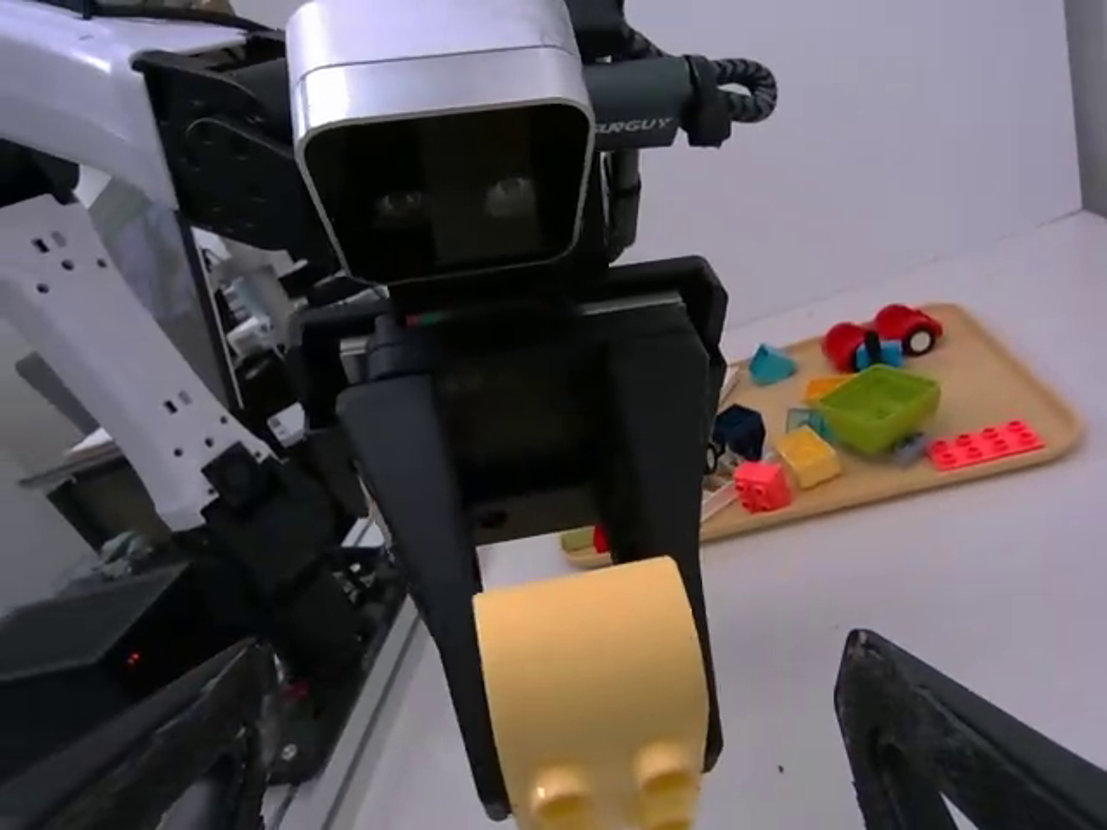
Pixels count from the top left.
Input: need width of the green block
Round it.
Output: roughly 8 cm
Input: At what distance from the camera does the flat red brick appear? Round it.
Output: roughly 46 cm
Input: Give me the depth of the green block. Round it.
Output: roughly 51 cm
